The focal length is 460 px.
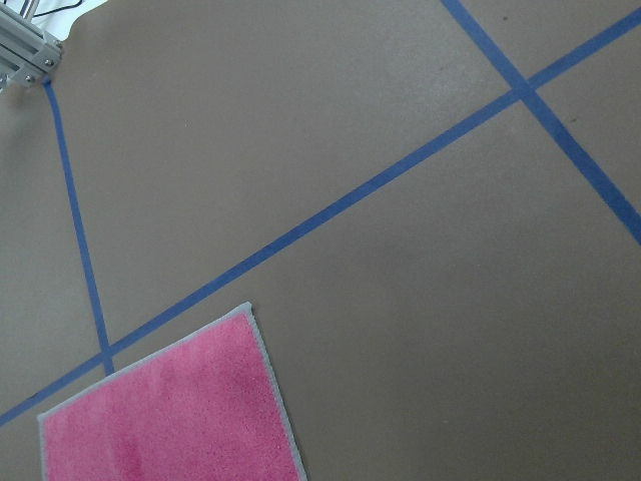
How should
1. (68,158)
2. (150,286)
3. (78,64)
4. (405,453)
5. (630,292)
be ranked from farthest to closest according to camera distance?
(78,64) → (68,158) → (150,286) → (405,453) → (630,292)

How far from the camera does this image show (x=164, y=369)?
0.374 metres

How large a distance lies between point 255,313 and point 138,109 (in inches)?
10.39

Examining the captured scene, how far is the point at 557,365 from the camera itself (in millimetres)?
264

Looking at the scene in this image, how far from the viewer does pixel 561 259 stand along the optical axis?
0.277 meters

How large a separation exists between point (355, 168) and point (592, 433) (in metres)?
0.225

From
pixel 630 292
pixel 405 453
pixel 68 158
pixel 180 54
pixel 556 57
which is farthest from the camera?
pixel 68 158

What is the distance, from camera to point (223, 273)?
14.93 inches

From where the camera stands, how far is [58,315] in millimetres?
447

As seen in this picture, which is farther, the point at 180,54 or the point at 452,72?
the point at 180,54

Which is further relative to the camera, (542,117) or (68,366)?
(68,366)

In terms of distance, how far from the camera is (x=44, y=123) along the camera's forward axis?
0.540 m

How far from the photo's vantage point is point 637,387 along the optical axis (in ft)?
0.805

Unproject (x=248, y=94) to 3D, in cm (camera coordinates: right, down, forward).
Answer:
(-6.5, -13.1, 41.8)

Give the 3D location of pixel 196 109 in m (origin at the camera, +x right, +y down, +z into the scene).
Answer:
(-0.118, -0.123, 0.441)

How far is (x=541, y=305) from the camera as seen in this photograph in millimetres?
275

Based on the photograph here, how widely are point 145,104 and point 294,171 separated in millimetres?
205

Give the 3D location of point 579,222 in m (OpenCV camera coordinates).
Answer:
(0.156, -0.010, 0.278)

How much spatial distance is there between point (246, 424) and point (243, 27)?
0.355 metres

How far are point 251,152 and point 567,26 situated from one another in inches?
9.96

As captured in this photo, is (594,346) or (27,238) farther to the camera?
(27,238)

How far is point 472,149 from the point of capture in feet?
1.044

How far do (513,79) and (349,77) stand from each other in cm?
12.6
